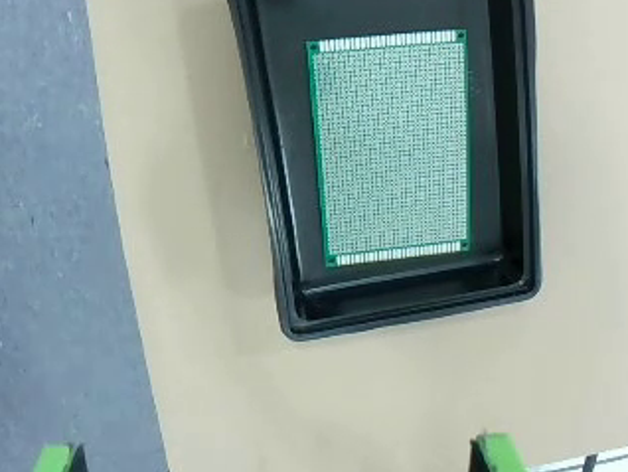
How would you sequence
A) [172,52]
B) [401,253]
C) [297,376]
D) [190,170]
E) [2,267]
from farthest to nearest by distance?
1. [2,267]
2. [297,376]
3. [401,253]
4. [190,170]
5. [172,52]

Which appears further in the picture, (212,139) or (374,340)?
(374,340)

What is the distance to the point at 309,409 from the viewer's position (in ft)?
1.369

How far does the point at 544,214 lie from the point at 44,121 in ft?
3.348

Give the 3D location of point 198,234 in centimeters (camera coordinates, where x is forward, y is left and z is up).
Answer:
(36.7, 6.0, 0.1)

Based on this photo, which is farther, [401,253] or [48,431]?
[48,431]

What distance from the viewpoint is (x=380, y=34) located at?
0.335 m

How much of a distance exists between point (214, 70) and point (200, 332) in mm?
145

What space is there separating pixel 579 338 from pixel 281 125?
0.748 ft

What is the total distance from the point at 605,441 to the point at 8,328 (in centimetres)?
120.0

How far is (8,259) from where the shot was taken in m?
1.278

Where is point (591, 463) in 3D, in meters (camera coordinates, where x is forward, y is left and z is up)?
(0.594, -0.254, -0.206)

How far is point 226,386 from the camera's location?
40.5 cm

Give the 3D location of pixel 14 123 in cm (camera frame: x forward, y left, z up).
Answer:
(117.9, 53.0, 20.1)

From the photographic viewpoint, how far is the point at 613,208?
387 mm

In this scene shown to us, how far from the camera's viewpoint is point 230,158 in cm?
35.4

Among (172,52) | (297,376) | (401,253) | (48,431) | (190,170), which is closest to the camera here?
(172,52)

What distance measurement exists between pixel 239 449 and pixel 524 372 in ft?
0.597

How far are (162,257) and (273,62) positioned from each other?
0.388 feet

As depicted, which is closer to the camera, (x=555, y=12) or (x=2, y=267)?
(x=555, y=12)

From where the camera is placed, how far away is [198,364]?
398 millimetres

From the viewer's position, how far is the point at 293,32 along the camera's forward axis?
1.082ft

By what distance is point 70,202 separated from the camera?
124.7 centimetres
